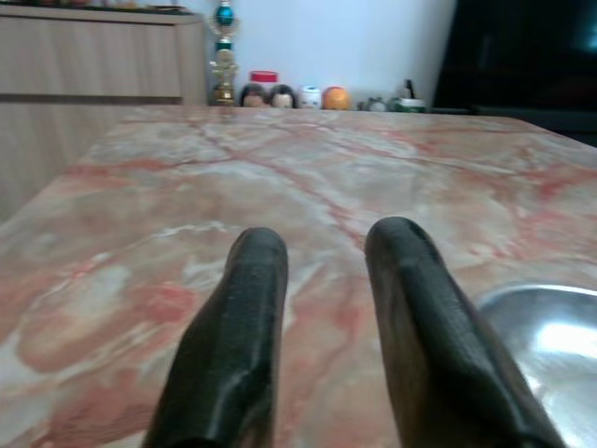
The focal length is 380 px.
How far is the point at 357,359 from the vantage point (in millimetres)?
230

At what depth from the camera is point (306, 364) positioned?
0.738 feet

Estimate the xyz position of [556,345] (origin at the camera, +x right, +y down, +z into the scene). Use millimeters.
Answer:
(160, 76, 237)

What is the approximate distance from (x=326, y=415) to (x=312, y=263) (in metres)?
0.136

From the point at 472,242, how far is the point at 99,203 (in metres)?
0.375

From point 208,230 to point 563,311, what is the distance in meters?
0.284

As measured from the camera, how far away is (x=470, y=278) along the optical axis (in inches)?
12.17

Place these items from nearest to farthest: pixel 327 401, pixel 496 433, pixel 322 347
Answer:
1. pixel 496 433
2. pixel 327 401
3. pixel 322 347

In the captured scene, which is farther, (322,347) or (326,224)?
(326,224)

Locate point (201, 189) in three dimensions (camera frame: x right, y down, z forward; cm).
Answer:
(-11.5, -4.1, 43.3)

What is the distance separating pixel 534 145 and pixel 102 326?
0.756m

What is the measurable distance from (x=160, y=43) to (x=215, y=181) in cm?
55.1

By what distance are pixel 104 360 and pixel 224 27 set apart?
1.339 meters

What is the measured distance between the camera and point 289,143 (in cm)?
60.7

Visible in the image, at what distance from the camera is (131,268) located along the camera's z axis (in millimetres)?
296

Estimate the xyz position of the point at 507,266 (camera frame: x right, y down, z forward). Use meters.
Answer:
(0.179, 0.036, 0.328)

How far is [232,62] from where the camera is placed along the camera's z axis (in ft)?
4.281

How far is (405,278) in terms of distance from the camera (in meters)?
0.080

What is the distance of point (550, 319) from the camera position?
0.792 ft

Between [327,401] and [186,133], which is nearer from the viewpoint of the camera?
[327,401]

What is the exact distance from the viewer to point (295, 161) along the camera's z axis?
1.745 ft

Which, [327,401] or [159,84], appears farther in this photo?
[159,84]

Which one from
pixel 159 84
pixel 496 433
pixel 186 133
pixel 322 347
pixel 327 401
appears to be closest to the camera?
pixel 496 433
